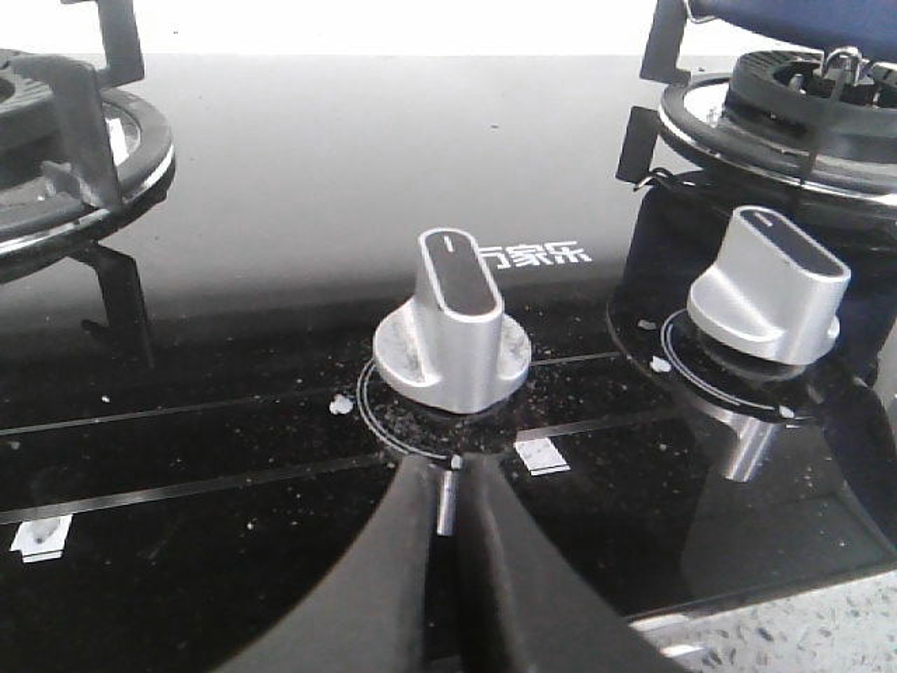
In gripper coordinates, the offset from the fingertips to the knob at (450, 349) is 1 millimeter to the right, 4 millimeters up and 55 millimeters forward.
